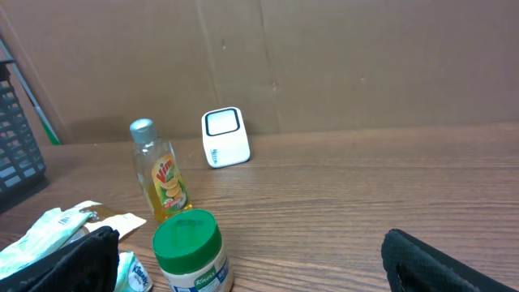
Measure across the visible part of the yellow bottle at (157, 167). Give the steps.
Real size ≈ 5.6 cm
Edges: (137, 175), (175, 161)
Size in pixels = √((175 - 137)² + (175 - 161)²) = 40 px
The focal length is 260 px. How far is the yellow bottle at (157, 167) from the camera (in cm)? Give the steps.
Depth = focal length × real size / size in pixels = 260 × 5.6 / 40 = 36.4 cm
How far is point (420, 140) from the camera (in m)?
0.502
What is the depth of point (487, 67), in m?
0.472
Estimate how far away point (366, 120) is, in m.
0.579
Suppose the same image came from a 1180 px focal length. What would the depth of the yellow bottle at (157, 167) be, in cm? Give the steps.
Depth = focal length × real size / size in pixels = 1180 × 5.6 / 40 = 165.2 cm
